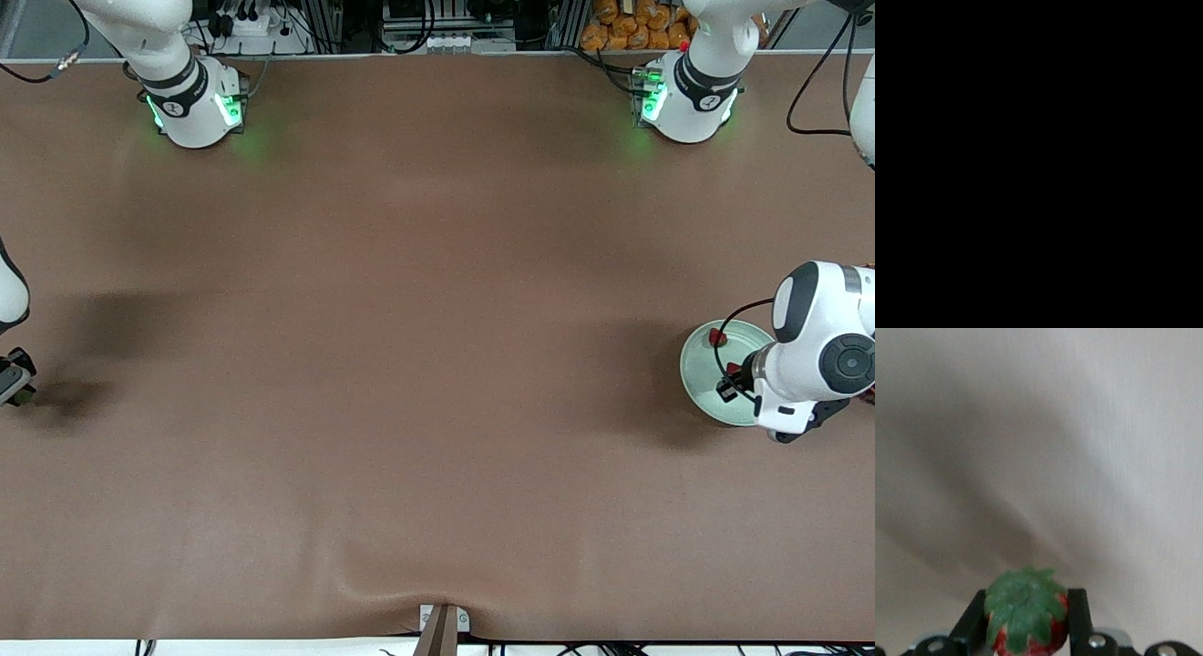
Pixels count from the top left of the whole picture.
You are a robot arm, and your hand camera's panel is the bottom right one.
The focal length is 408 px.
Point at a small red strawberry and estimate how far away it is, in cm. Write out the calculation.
Pixel: (1025, 621)
Endpoints: (985, 617), (1066, 617)
Size in the image = 1066 - 985 = 81 px
Physical size ≈ 2.5 cm
Depth = focal length · physical size / size in the image = 408 · 2.5 / 81 = 12.6 cm
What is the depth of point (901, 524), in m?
0.163
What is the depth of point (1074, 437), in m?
0.163
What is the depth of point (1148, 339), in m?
0.160
